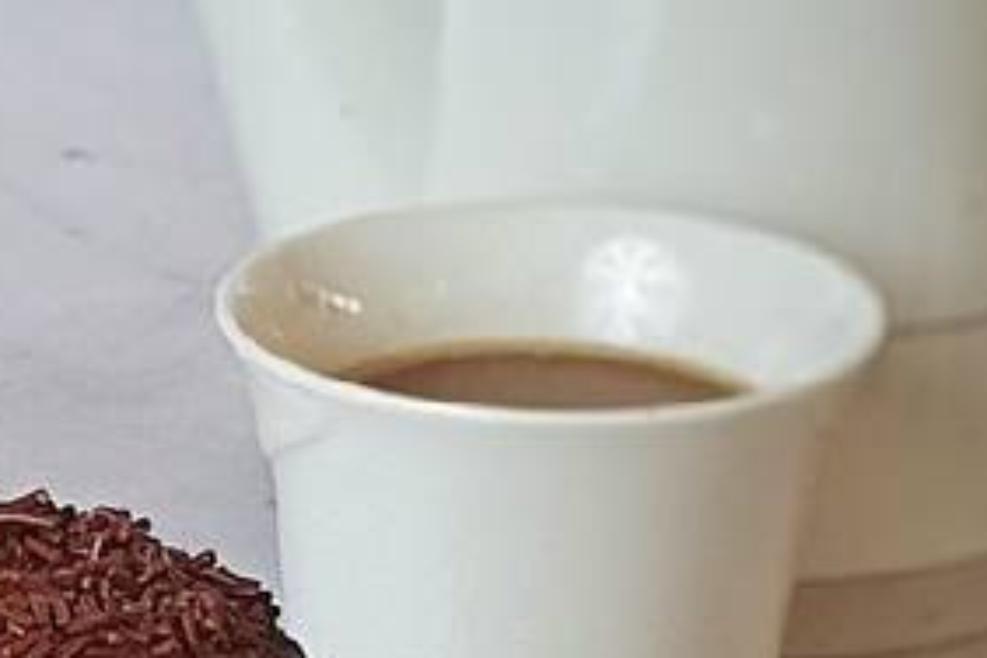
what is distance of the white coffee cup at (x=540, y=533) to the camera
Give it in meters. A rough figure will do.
0.58m.
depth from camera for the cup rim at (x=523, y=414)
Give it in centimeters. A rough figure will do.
The cup rim at (x=523, y=414) sits about 58cm away.
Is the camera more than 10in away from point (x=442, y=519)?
Yes
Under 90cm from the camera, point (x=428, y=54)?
Yes
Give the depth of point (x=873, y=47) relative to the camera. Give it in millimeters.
I'd say 623mm.
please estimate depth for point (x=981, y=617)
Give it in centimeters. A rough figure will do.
I'd say 68cm.
